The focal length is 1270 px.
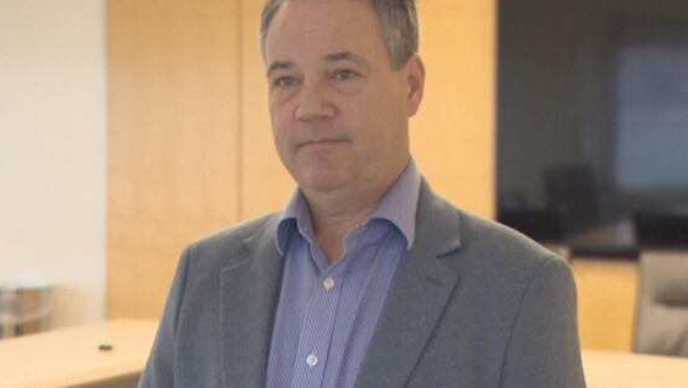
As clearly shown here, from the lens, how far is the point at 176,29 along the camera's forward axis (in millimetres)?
6643

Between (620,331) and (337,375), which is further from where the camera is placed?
(620,331)

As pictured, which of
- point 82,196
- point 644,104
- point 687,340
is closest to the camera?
point 687,340

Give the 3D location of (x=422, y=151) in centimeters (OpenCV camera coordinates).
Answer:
(38, -21, 611)

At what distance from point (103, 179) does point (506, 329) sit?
5.61m

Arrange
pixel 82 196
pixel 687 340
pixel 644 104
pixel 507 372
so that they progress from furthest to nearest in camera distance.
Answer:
pixel 82 196, pixel 644 104, pixel 687 340, pixel 507 372

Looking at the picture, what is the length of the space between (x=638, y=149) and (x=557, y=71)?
0.51 metres

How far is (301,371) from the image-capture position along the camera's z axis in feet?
5.02

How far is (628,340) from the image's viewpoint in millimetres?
5810

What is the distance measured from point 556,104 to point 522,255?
4.41 metres

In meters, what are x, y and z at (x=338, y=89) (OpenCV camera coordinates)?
(-0.01, -0.13, 1.53)

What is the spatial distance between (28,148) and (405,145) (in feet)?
18.6

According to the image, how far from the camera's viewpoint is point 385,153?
1.56 metres

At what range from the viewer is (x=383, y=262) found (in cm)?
158

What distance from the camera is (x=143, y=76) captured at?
6.73m

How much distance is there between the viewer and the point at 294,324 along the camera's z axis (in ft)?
5.19

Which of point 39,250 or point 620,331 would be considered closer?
point 620,331

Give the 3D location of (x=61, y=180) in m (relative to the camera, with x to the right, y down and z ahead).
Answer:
(-1.55, -0.07, 6.93)

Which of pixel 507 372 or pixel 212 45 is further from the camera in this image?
pixel 212 45

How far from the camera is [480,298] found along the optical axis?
1495 mm

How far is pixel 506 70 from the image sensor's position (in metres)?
5.90

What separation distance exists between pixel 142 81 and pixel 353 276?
17.5ft

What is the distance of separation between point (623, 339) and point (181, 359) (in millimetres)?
4477
